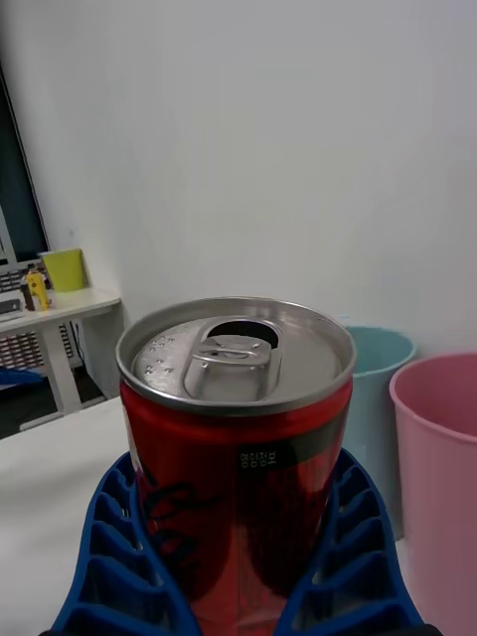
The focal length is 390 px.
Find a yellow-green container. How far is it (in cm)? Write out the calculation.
Pixel: (65, 270)
Edge pixels: (47, 273), (83, 268)
Size in the image = sqrt((83 - 47)^2 + (273 - 268)^2) = 36 px
Physical size ≈ 18.4 cm
Depth = focal length * physical size / size in the image = 390 * 18.4 / 36 = 199.3 cm
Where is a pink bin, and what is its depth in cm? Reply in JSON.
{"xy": [436, 411], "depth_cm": 39.2}
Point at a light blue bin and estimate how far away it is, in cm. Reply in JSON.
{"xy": [370, 431], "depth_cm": 39.6}
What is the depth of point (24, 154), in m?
3.145
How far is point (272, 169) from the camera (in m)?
0.616
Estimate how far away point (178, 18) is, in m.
0.724
